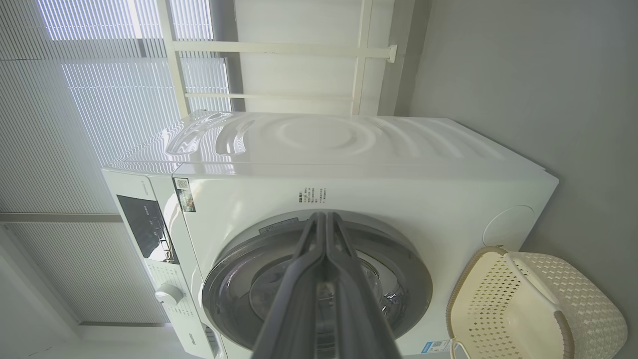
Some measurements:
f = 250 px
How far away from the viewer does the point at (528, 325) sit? Approximately 19.7 in
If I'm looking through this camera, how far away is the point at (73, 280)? Approximately 72.4 in
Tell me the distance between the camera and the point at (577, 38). Approximately 15.6 in
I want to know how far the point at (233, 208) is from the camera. Approximately 16.5 in
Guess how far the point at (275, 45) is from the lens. Approximately 40.4 in
